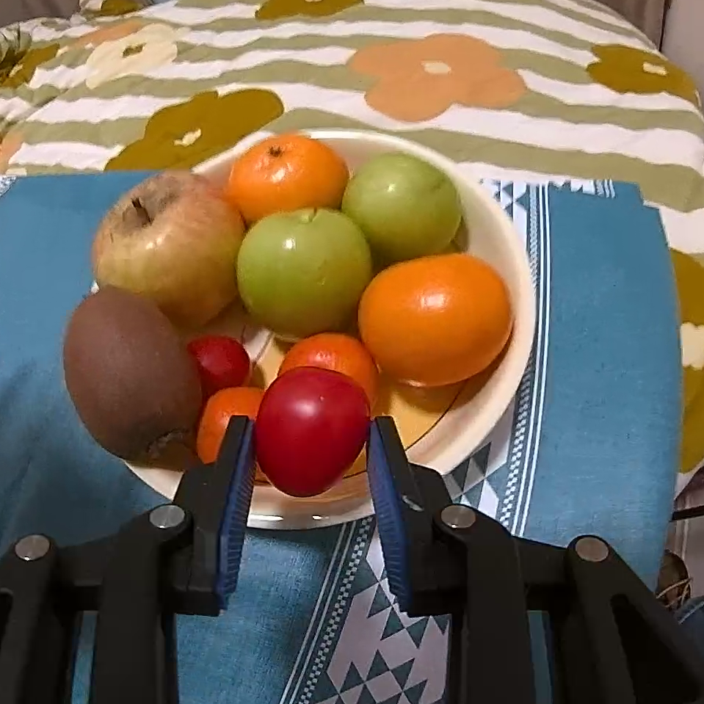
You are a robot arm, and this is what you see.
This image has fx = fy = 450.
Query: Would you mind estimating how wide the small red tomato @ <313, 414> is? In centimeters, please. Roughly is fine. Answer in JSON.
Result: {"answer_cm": 3}
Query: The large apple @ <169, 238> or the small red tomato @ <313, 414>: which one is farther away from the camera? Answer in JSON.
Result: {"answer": "large apple"}
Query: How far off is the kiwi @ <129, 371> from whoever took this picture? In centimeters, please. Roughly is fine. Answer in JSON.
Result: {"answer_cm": 14}
